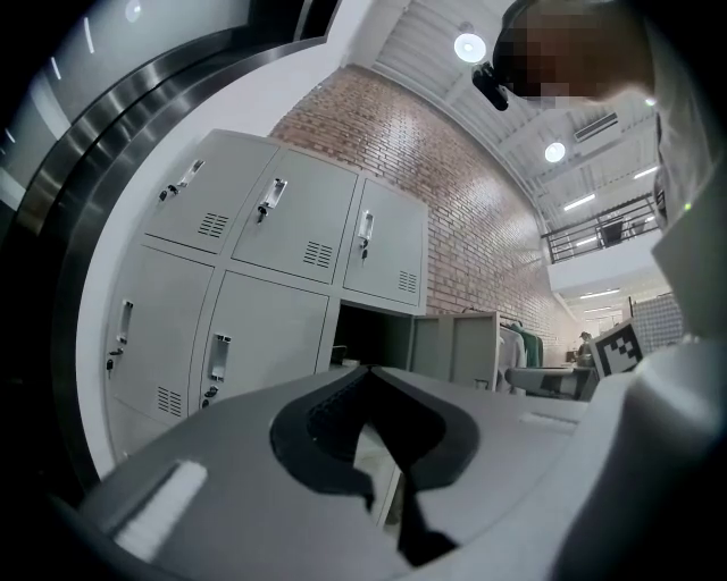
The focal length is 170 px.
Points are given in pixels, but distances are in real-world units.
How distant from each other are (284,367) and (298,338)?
0.246ft

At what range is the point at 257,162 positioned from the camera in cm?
39.7

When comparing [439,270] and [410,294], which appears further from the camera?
[439,270]

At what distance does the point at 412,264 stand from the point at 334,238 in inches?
10.52

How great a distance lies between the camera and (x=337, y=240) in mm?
462

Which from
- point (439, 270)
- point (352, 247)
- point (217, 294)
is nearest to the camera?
point (217, 294)

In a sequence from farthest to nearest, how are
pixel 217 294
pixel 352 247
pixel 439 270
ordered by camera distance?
pixel 439 270, pixel 352 247, pixel 217 294

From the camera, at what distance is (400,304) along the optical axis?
1.653ft

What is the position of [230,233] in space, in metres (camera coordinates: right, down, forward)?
(-0.332, -0.129, 0.350)

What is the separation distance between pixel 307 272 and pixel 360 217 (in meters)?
0.24

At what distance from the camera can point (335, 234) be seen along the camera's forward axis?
463 mm

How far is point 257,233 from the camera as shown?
0.38m

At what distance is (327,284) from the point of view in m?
0.43

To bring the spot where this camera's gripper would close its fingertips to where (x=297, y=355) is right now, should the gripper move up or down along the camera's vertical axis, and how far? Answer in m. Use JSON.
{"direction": "down", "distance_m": 0.115}

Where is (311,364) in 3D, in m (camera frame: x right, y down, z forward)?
(-0.128, 0.194, 0.384)

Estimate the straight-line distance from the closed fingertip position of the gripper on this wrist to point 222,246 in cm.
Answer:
44.6

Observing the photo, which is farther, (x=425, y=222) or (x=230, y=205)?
(x=425, y=222)

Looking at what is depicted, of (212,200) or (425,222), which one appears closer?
(212,200)

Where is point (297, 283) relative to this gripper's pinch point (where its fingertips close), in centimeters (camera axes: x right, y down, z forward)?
(-17.3, -5.8, 29.3)

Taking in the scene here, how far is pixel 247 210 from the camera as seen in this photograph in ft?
1.23

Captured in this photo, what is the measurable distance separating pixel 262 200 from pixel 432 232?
1.11m

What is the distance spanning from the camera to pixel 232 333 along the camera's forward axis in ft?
1.06

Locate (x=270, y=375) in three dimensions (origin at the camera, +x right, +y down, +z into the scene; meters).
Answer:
(-0.214, 0.207, 0.338)

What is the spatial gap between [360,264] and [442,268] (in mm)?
887

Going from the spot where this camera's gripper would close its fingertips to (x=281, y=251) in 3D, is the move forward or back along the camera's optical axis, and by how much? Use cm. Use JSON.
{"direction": "forward", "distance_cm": 28.8}

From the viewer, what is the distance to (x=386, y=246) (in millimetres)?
524

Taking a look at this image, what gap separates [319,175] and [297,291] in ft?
1.21
